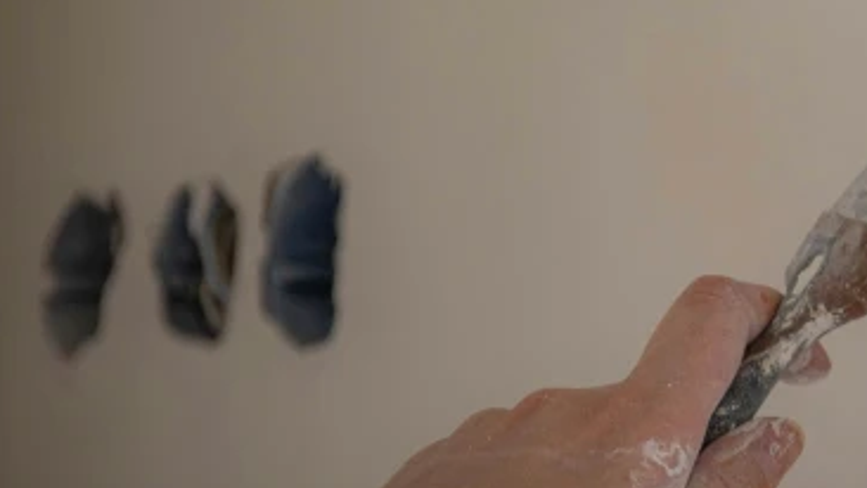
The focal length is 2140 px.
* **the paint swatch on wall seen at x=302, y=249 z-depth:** 29 inches.
